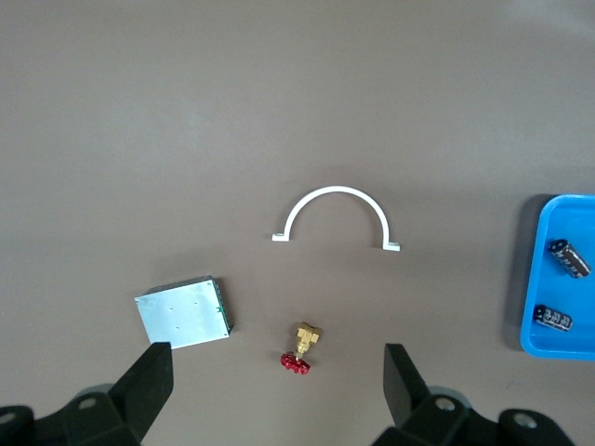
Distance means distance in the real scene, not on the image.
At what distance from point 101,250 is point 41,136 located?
0.662ft

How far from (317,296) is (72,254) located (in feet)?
1.36

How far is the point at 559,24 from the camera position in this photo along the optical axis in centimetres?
51.8

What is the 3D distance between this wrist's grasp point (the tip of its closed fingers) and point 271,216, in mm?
422

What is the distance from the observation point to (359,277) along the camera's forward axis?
591mm

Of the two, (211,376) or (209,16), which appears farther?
(211,376)

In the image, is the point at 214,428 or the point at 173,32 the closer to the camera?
the point at 173,32

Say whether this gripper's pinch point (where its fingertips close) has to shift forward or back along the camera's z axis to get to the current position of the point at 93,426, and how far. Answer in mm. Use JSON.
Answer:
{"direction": "back", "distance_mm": 72}

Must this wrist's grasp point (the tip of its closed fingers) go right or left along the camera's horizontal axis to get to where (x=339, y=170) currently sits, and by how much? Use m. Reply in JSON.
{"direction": "right", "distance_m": 0.071}

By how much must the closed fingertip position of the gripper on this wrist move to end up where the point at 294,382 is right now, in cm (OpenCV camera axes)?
(-0.1, 20.9, 46.3)

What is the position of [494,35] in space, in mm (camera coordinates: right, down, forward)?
(284, -280, 523)

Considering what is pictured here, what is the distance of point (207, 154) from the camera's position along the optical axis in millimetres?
563

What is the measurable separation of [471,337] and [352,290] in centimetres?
21.9

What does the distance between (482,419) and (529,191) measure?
559mm

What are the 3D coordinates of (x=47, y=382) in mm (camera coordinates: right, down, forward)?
(-452, 278, 639)

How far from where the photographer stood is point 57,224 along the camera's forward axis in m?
0.59

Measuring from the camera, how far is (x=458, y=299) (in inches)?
23.38

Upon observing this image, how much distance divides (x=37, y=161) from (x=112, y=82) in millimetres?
178

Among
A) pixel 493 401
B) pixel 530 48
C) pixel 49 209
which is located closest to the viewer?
pixel 530 48

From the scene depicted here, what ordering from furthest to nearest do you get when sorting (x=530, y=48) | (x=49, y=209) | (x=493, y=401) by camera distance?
1. (x=493, y=401)
2. (x=49, y=209)
3. (x=530, y=48)

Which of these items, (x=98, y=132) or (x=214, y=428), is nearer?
(x=98, y=132)

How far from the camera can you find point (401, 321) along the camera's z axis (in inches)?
23.71

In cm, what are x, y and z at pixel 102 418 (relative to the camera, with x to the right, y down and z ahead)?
(-5.3, 5.2, 9.6)

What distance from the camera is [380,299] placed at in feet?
1.96

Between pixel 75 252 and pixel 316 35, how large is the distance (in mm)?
518

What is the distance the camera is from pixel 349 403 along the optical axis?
0.63 m

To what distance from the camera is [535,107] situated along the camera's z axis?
1.767 feet
